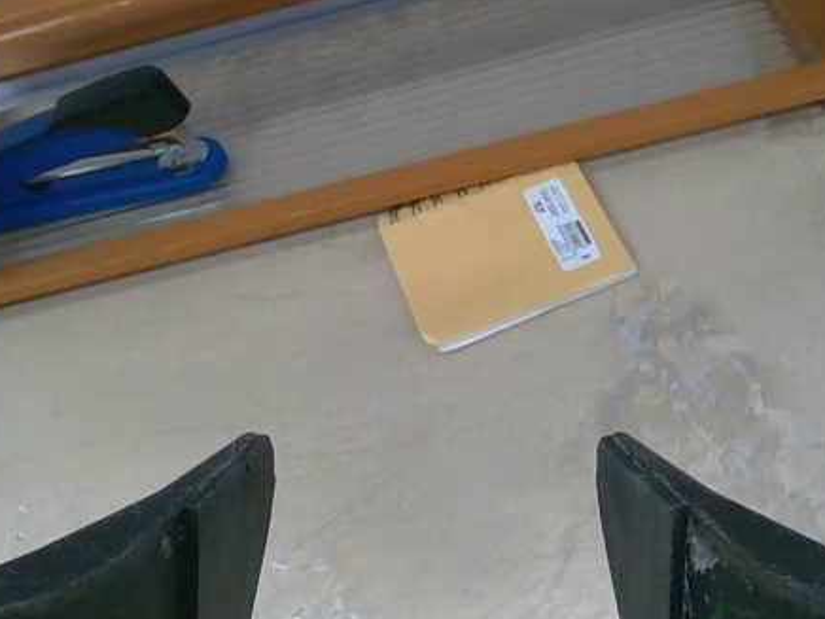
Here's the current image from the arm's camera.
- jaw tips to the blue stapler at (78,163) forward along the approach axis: 9.8 in
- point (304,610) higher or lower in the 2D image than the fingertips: lower
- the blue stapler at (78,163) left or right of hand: left
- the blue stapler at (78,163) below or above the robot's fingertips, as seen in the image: above
